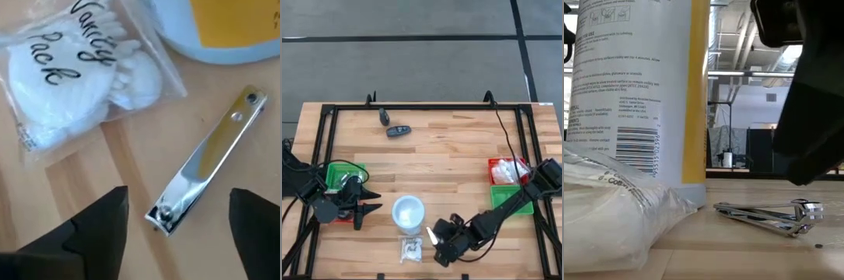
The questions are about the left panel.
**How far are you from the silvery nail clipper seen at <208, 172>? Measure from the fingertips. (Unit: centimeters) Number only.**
3

